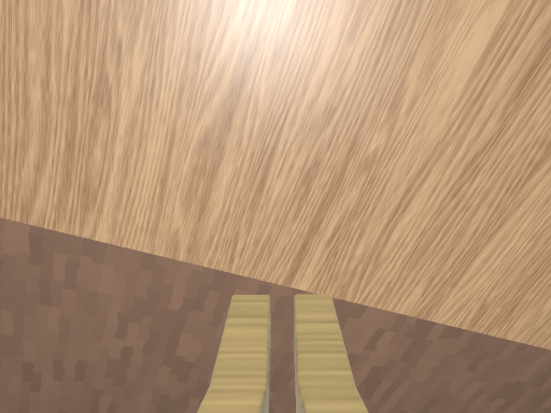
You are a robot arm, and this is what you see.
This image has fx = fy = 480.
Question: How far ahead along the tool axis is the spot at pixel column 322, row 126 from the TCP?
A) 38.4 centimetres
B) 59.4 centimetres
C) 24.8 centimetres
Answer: A

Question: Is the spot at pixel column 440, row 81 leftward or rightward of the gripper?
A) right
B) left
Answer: A

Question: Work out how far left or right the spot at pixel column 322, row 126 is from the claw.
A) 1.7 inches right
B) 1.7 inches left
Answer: A

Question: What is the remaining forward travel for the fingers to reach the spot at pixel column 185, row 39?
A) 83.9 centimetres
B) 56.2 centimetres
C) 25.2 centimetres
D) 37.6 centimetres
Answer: D

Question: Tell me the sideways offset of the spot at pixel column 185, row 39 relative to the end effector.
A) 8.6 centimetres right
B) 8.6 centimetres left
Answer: B

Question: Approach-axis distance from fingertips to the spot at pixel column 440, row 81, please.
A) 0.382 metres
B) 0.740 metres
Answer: A

